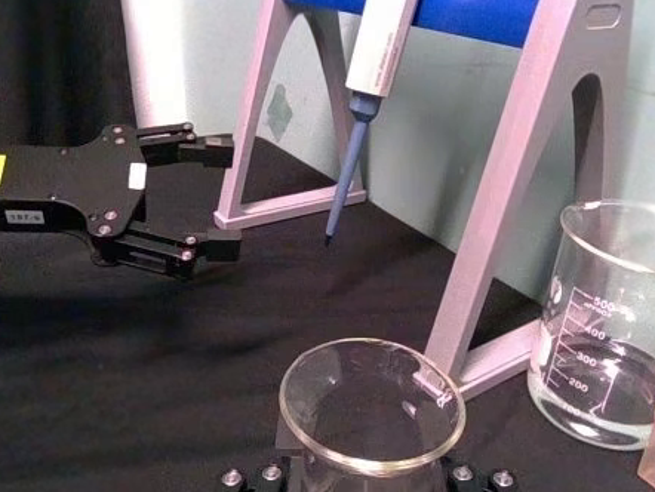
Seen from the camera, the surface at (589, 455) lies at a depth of 12.7in.
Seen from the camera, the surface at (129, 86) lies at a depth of 38.1in.
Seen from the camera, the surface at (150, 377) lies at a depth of 14.3in.
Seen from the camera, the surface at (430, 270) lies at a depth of 19.8in.
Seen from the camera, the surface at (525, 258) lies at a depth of 18.3in.
